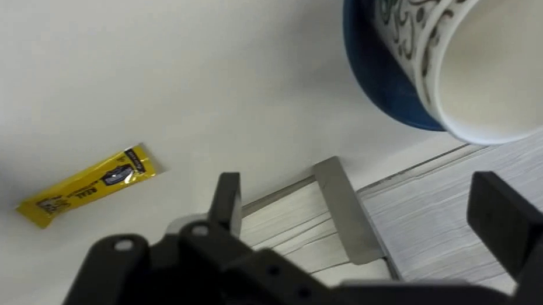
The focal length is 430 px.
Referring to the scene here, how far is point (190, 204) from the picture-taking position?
1.225ft

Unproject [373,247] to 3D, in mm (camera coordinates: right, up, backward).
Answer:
(67, -62, -283)

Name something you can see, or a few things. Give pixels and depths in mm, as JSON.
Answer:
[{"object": "yellow packet", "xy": [87, 185], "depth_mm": 335}]

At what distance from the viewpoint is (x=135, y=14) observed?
27.2 centimetres

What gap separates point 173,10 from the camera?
0.274 metres

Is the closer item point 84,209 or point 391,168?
point 84,209

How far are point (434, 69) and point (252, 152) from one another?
19.7cm

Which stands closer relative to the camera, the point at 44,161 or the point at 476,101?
the point at 476,101

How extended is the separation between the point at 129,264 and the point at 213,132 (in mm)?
237

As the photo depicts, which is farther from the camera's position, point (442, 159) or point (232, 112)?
point (442, 159)

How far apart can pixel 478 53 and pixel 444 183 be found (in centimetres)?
17.7

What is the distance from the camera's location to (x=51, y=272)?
1.293 feet

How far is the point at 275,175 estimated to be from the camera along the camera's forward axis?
36.9cm

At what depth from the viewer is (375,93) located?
27.0 centimetres

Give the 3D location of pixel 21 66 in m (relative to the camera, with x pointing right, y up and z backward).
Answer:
(-0.163, 0.057, -0.279)

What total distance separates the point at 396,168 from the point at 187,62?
8.21 inches

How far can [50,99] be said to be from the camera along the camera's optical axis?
296 mm

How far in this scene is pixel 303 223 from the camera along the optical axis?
335 mm
